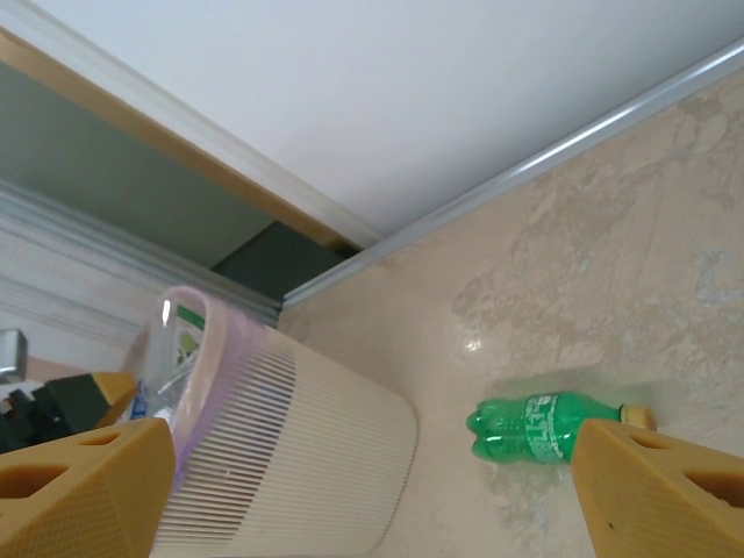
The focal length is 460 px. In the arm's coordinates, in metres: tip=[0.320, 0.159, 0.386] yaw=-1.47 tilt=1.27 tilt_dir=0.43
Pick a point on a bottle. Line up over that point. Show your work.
Bottle: at (536, 427)
Spot straight below the gripper: right of the image
Offset right in the image ≈ -0.118 m
Offset up in the image ≈ 0.112 m
Image right, in the arm's axes = (cos(yaw), sin(yaw)) = (cos(-1.47), sin(-1.47)) = (0.101, -0.995)
Image up, in the arm's axes = (-sin(yaw), cos(yaw)) = (0.995, 0.101)
Move = offset right × image right + offset up × image up = -0.118 × (0.101, -0.995) + 0.112 × (0.995, 0.101) = (0.100, 0.129) m
Target = tip + move = (0.320, 0.159) + (0.100, 0.129) = (0.420, 0.288) m
Distance to move = √(0.100² + 0.129²) = 0.163 m
Lined up already (within 0.02 m)? 0.163 ≥ 0.02, so no
